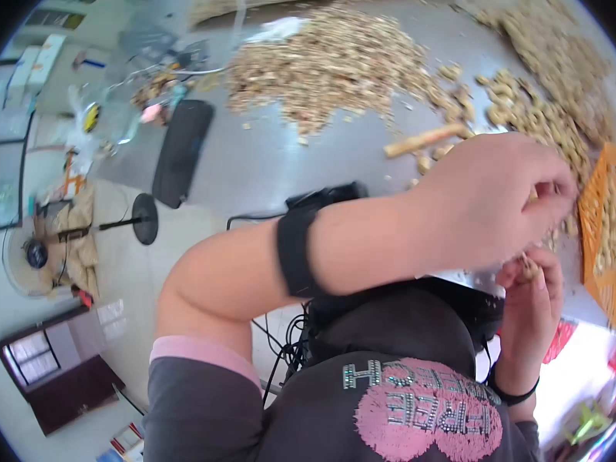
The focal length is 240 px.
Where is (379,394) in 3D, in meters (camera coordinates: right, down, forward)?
(0.060, 0.136, 0.156)

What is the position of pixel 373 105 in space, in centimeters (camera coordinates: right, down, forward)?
(6.9, -13.6, 22.3)

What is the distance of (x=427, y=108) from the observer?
20.8 cm

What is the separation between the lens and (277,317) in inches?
41.18

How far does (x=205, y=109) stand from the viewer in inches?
11.40

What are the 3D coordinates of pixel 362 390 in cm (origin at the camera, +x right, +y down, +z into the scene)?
(4.7, 13.6, 16.5)

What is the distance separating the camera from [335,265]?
127mm

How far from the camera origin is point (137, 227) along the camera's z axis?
1.326 metres

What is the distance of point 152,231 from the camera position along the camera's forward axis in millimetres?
1295

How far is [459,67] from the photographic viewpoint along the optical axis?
184 mm

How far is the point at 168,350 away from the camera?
0.132 metres

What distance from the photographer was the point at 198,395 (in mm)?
117

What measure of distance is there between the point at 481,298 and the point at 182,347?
414 mm
